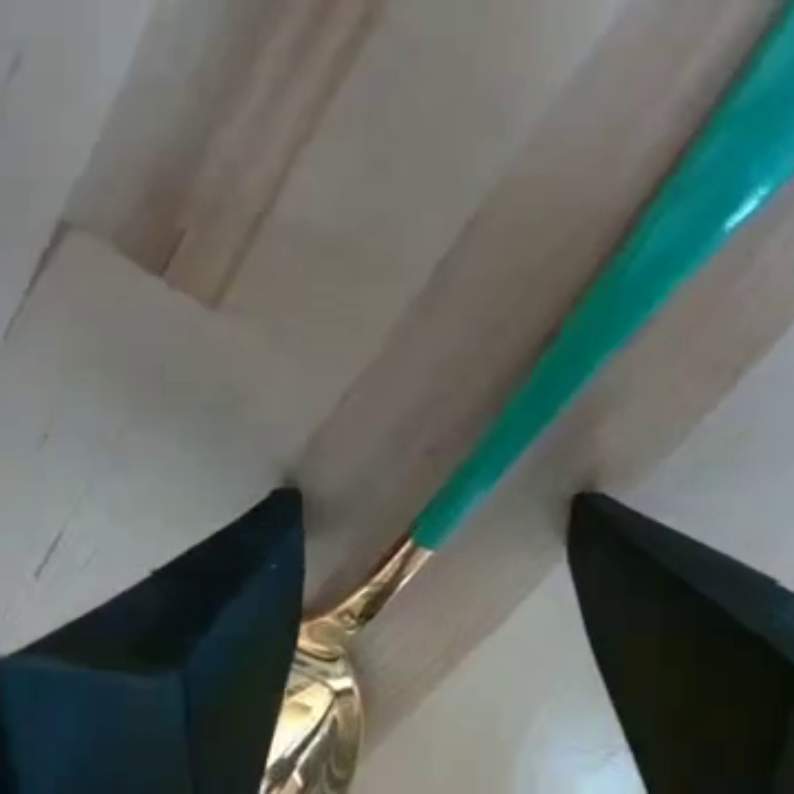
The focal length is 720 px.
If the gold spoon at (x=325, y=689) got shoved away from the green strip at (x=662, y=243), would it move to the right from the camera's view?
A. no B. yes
A. no
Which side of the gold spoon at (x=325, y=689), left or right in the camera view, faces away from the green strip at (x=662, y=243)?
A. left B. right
A. left
